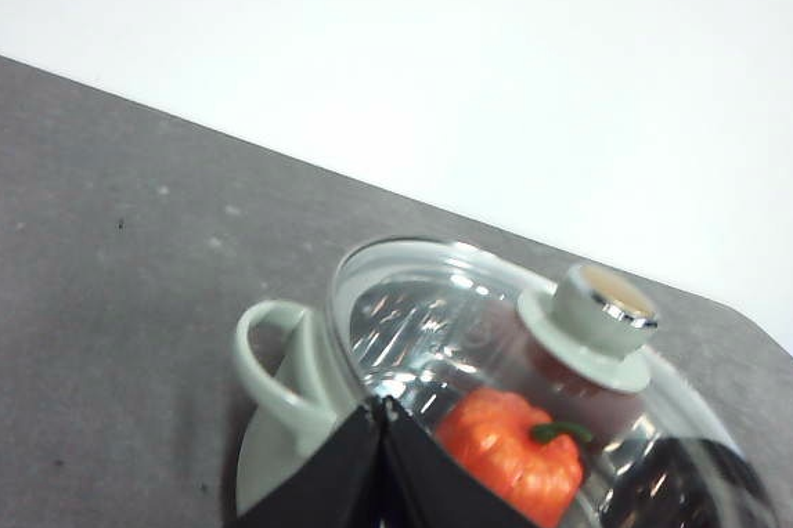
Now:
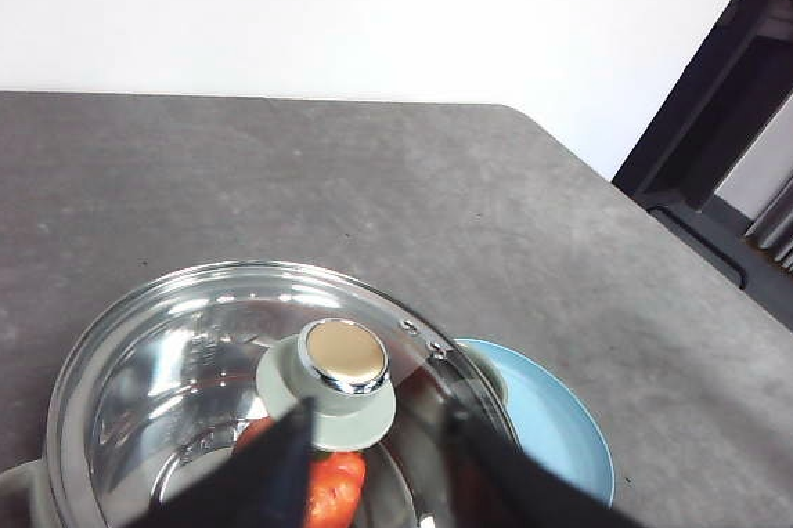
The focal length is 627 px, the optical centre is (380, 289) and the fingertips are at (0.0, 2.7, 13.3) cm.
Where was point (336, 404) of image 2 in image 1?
[603, 331]
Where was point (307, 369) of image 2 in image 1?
[581, 290]
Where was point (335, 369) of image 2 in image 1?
[608, 297]
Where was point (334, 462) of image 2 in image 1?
[562, 444]
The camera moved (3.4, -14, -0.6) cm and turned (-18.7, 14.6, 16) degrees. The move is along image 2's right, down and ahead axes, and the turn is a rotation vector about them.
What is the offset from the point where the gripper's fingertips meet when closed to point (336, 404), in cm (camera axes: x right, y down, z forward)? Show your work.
Same point in image 1: (603, 331)
Lens distortion: small
Corrected for the turn = (603, 331) rotated by (18.7, -14.6, -16) degrees = (415, 86)
Disparity in y = 86 - 404 = -318 px
Pixels from centre = 86 - 289 = -203 px
Depth = (focal length * move down - pixels from centre * move ahead) / disparity = (627 * (-14) - (-203) * (-0.6)) / (-318) = (-8778 - 121.8) / (-318) = -8899.8 / (-318) = 28.0 cm
Right of the camera = (x - centre x) * depth / focal length = (336 - 380) * 28.0 / 627 = -2.0 cm
Down from the camera = (y - centre y) * depth / focal length = (404 - 289) * 28.0 / 627 = 5.1 cm
From the fingertips = (right, down, depth) - fingertips = (-2.0, 5.1, 28.0) - (0.0, 2.7, 13.3) = (-2.0, 2.4, 14.7) cm
If I closed now, would that point be between the fingertips? no
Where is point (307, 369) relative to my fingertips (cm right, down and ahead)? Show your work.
Same point in image 1: (581, 290)
Lens distortion: small
Corrected for the turn = (581, 290) rotated by (18.7, -14.6, -16) degrees = (386, 49)
Disparity in y = 49 - 369 = -320 px
Pixels from centre = 49 - 289 = -240 px
Depth = (focal length * move down - pixels from centre * move ahead) / disparity = (627 * (-14) - (-240) * (-0.6)) / (-320) = (-8778 - 144) / (-320) = -8922 / (-320) = 27.9 cm
Right of the camera = (x - centre x) * depth / focal length = (307 - 380) * 27.9 / 627 = -3.2 cm
Down from the camera = (y - centre y) * depth / focal length = (369 - 289) * 27.9 / 627 = 3.6 cm
From the fingertips = (right, down, depth) - fingertips = (-3.2, 3.6, 27.9) - (0.0, 2.7, 13.3) = (-3.2, 0.9, 14.6) cm
If I closed now, would that point be between the fingertips? no
